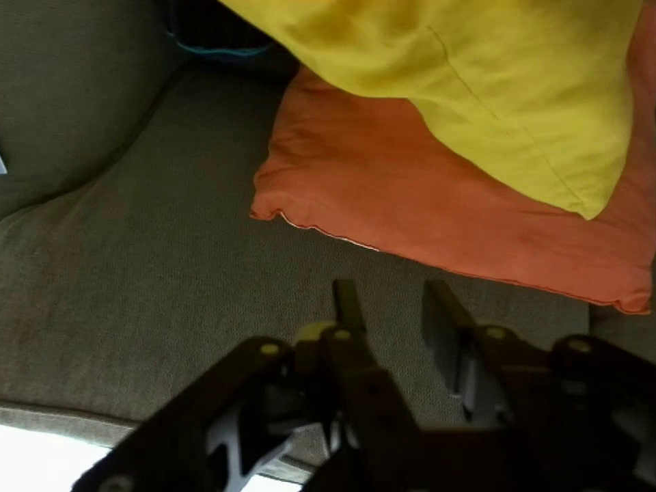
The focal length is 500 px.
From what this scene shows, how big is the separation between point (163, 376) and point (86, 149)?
26.6cm

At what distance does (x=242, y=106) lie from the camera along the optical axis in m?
0.605

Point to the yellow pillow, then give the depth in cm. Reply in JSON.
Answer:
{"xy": [497, 89], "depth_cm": 33.8}

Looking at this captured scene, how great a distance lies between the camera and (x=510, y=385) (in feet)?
0.332

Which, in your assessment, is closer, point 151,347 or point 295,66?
point 151,347

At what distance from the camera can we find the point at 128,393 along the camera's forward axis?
1.663 ft

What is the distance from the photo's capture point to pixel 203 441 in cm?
8.9

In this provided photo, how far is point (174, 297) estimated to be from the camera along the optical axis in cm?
51.1

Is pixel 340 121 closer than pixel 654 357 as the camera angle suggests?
Yes

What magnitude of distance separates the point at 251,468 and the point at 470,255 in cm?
37.1

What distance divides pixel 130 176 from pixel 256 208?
169 millimetres

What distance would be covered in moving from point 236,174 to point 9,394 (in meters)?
0.332

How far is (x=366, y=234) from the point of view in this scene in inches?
17.92

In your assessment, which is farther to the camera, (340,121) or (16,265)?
(16,265)

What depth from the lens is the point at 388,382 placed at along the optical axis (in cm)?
10.0

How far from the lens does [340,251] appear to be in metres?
0.527

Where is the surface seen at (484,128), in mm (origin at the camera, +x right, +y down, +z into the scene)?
(109, -82, 356)

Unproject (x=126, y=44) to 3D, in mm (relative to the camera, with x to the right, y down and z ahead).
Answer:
(-216, -216, 530)
